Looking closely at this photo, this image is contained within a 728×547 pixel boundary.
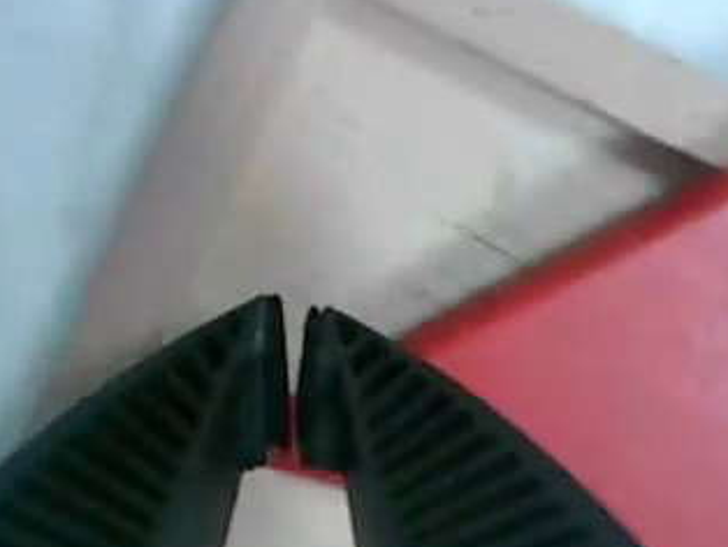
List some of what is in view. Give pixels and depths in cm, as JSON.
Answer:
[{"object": "wooden tray", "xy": [244, 84], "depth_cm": 13.3}, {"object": "red triangle", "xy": [726, 339], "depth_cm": 13.2}]

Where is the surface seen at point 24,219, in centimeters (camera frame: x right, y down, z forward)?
(-4.4, -0.7, 13.5)

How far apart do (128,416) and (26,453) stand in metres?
0.011

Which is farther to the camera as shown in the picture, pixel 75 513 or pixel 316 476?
pixel 316 476

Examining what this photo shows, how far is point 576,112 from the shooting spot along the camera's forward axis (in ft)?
0.442

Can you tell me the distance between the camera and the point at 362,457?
10.2cm

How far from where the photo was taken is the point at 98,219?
0.136 metres

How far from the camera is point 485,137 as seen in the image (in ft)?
0.442

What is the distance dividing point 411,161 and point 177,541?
0.194 ft

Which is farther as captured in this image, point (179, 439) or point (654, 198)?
point (654, 198)

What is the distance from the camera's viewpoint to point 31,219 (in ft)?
0.444

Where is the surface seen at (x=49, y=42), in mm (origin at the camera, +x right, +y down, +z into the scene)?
(-40, -30, 132)

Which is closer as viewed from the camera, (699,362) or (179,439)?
(179,439)

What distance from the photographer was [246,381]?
0.117m

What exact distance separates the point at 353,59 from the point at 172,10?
2.4 cm

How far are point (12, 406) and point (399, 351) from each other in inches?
2.21

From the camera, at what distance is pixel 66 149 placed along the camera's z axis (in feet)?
0.439

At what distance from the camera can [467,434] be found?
104 millimetres
